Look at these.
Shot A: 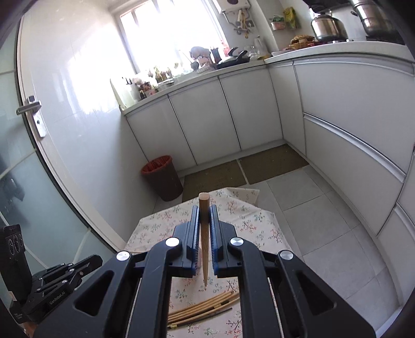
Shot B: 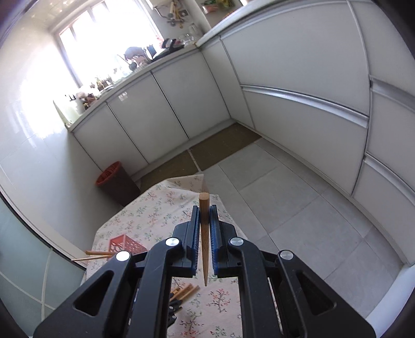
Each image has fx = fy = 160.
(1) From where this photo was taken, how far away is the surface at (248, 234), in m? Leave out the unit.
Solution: 0.62
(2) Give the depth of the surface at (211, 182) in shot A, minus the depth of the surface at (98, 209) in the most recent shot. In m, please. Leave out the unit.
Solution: 0.34
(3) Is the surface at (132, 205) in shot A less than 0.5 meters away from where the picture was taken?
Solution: no
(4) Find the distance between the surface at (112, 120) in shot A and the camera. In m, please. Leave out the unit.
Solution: 0.98
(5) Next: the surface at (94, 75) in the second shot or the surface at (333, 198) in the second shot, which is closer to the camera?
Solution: surface at (333, 198) in the second shot
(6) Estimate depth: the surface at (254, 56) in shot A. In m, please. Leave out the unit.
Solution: 1.13
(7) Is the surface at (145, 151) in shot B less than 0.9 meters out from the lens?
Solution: no
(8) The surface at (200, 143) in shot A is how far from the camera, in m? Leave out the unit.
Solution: 1.31
